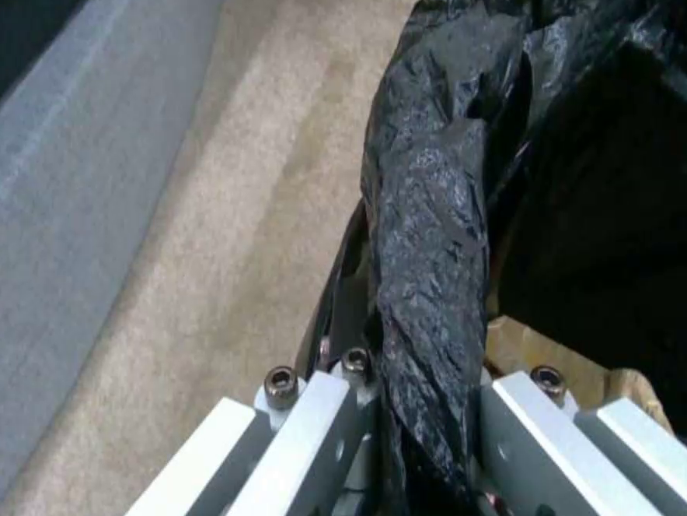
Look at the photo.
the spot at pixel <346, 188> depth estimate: 52.7 cm.
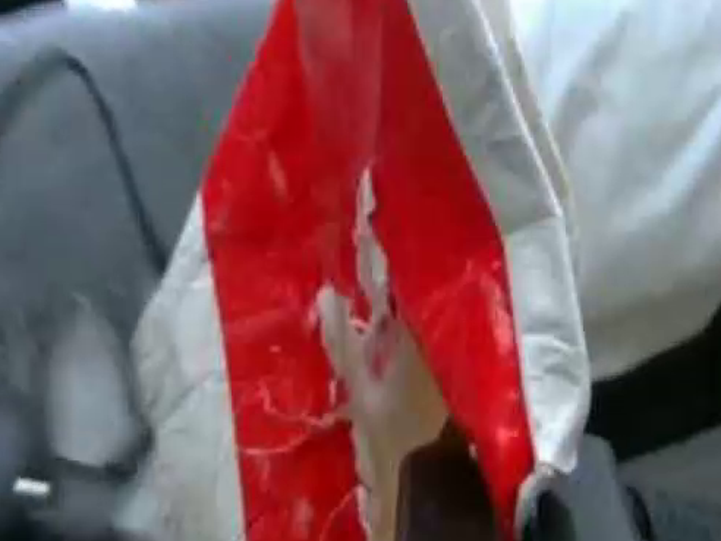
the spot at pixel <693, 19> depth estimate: 57.9 cm.
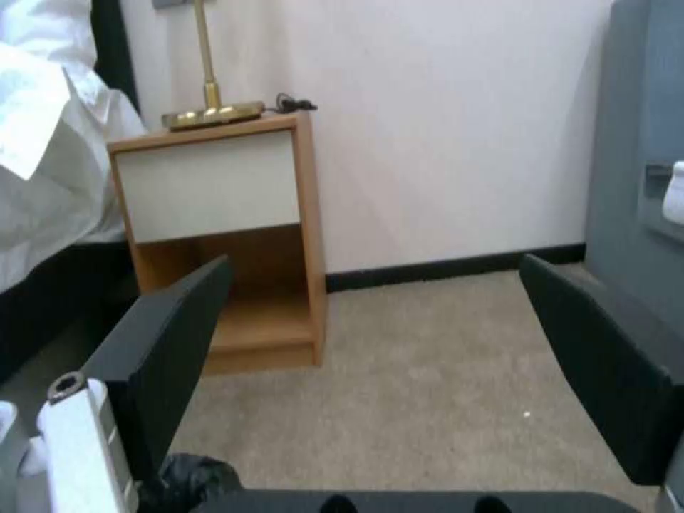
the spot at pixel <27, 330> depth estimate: 58.0 cm.
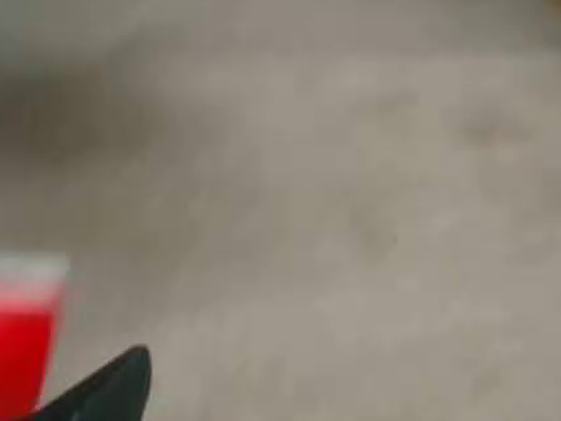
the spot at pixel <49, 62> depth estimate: 62.7 cm.
